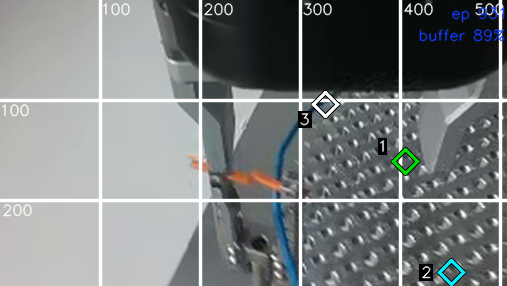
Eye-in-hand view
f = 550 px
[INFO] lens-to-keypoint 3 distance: 43 centimeters.
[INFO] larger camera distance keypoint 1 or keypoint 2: Keypoint 1.
